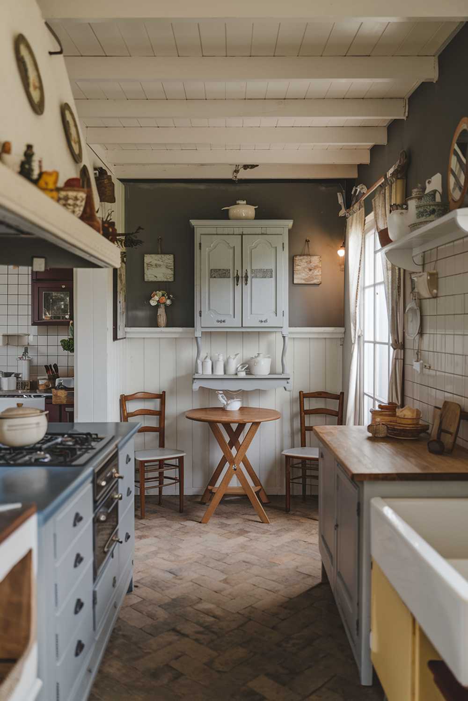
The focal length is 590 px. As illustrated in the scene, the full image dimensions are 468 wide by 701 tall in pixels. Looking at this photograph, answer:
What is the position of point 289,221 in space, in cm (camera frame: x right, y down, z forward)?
(48, -110, 499)

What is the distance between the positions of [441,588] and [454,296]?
1.76m

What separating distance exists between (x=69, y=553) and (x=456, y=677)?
4.13 feet

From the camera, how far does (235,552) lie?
13.1 ft

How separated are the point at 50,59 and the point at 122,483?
6.72 ft

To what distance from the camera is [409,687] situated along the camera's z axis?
1.88m

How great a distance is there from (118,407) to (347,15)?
3518 millimetres

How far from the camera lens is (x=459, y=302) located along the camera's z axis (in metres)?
2.89

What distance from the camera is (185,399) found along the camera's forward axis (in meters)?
5.36

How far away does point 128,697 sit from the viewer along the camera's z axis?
2412 millimetres

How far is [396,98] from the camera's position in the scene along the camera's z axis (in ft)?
12.1

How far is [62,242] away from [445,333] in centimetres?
198

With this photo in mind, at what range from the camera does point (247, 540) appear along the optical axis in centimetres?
423

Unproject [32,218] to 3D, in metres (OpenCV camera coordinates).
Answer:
(-0.59, -0.39, 1.72)

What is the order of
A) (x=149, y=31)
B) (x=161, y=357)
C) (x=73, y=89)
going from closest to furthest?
(x=149, y=31) → (x=73, y=89) → (x=161, y=357)

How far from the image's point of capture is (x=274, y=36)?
9.66 feet

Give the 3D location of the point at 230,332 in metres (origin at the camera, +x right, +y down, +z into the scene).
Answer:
(-0.03, -0.17, 5.36)

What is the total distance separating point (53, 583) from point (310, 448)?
136 inches

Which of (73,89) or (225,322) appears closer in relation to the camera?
(73,89)

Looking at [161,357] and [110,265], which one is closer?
[110,265]

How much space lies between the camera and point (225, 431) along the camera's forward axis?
17.5 ft

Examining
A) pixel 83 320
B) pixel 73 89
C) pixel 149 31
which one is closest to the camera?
pixel 149 31

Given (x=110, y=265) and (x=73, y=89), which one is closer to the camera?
(x=110, y=265)
